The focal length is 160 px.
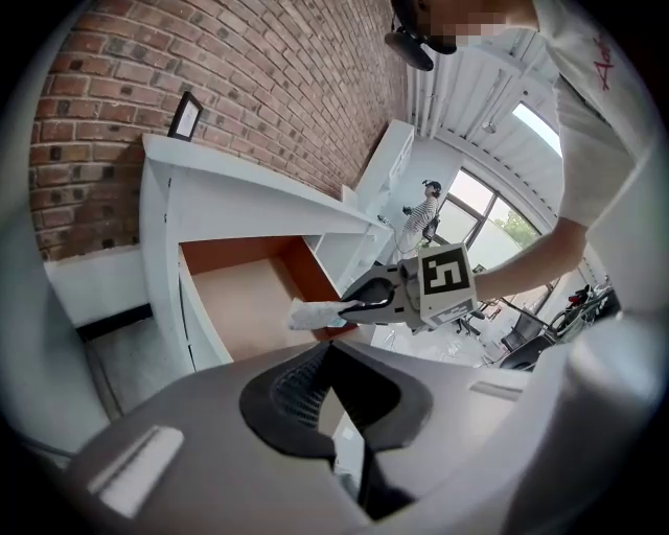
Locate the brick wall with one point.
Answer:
(208,83)

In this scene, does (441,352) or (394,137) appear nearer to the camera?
(394,137)

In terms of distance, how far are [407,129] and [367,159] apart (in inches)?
22.93

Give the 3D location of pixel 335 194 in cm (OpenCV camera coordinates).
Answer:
(2.3, -74.8, 153.8)

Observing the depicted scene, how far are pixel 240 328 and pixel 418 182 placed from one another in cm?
330.8

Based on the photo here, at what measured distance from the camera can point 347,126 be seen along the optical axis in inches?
39.19

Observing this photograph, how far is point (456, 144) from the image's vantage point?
2.01 meters

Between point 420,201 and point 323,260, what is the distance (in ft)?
8.49

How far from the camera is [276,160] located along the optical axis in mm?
729

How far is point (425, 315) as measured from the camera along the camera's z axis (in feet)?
0.53

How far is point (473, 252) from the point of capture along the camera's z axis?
267.7 cm

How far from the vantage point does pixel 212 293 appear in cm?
24.8

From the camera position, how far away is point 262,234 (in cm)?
20.9

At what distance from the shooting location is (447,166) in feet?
7.39

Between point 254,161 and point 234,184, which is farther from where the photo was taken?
point 254,161

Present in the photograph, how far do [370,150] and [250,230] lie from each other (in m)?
1.99

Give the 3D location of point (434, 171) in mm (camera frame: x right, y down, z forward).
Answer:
(1867, -1767, 2363)

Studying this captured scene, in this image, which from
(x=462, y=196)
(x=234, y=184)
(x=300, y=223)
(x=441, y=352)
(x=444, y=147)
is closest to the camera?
(x=234, y=184)

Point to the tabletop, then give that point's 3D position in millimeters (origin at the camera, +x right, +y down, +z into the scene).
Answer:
(251, 175), at (-56, -64, 93)
